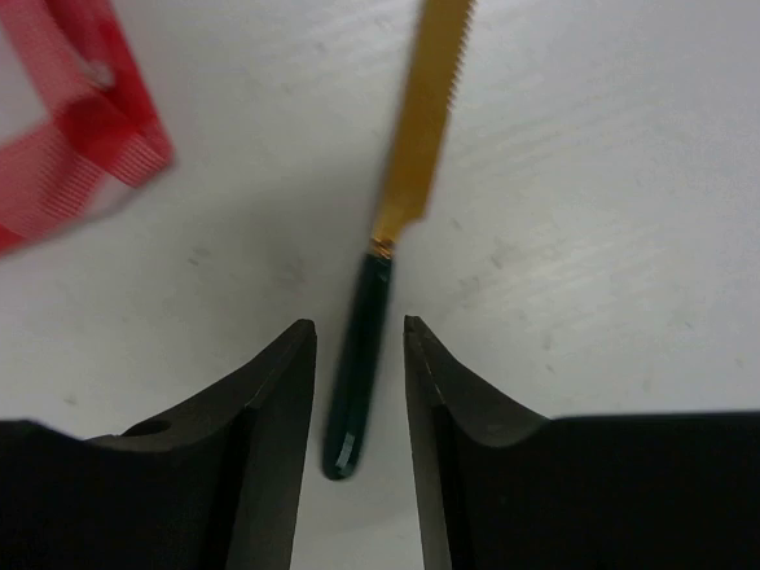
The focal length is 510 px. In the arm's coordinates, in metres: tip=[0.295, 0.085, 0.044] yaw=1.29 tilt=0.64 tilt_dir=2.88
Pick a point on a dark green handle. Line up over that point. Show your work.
Dark green handle: pixel (361, 349)
Going straight down, the gripper lands at: (361, 315)
Error right in the image ≈ 0.000 m
Error up in the image ≈ -0.011 m
Image right, in the arm's axes = (cos(yaw), sin(yaw)) = (cos(1.29), sin(1.29)) = (0.277, 0.961)
Image up, in the arm's axes = (-sin(yaw), cos(yaw)) = (-0.961, 0.277)
Move = error right × image right + error up × image up = 0.000 × (0.277, 0.961) + (-0.011) × (-0.961, 0.277) = (0.011, -0.003) m
Target = tip + move = (0.295, 0.085) + (0.011, -0.003) = (0.306, 0.082) m
Length of the move = √(0.011² + (-0.003)²) = 0.011 m
Lined up before moving (within 0.02 m)? 0.011 < 0.02, so yes
